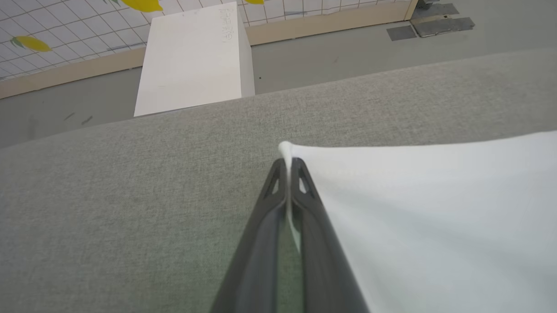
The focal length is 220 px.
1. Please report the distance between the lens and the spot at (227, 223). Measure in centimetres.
12.6 centimetres
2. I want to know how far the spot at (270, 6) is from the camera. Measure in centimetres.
55.2 centimetres
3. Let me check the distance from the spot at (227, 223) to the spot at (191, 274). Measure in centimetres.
3.1 centimetres
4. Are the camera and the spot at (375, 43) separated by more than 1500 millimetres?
No
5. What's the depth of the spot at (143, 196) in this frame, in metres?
0.140 metres
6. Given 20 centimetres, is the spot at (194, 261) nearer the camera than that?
Yes
